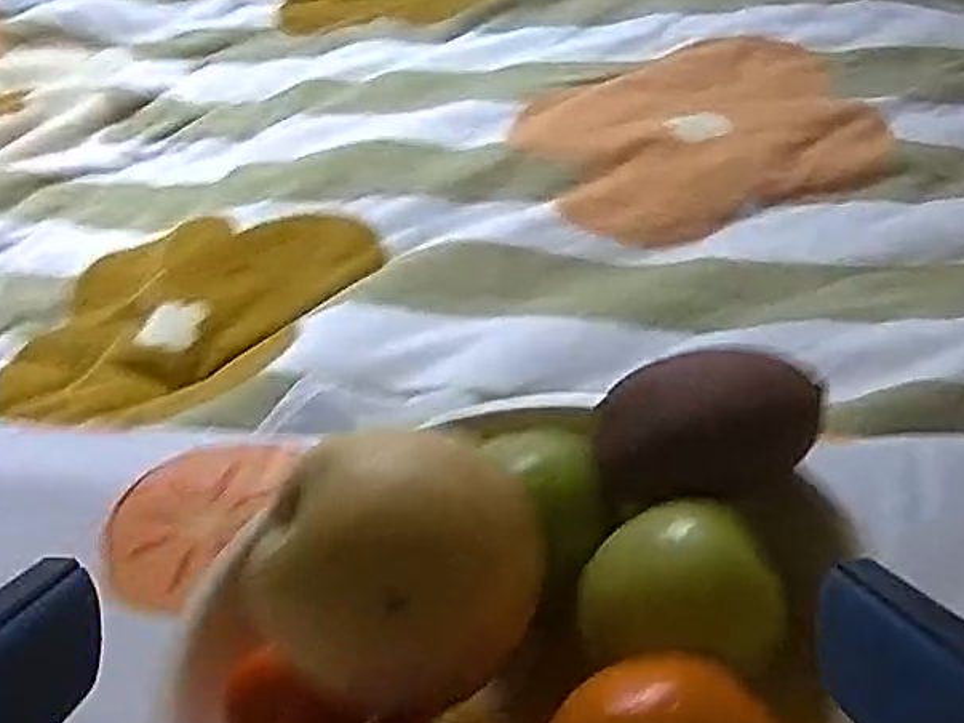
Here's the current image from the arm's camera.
### Can you tell me if the pear @ [395, 573] is narrow enough for a gripper that opens to 0.1 m?
yes

### If the kiwi @ [707, 421] stays put, which way does the pear @ [395, 573] go to reach it, right or left?
right

### If the kiwi @ [707, 421] were picked up and set down at the bowl @ [211, 669], which way would it have moved across the image: left or right?
left

### Which direction in the image, down or up, should the pear @ [395, 573] be moved toward the kiwi @ [707, 421]?
up

### If the robot picked up the kiwi @ [707, 421] and carried it over to the bowl @ [211, 669], would it move up or down in the image?
down

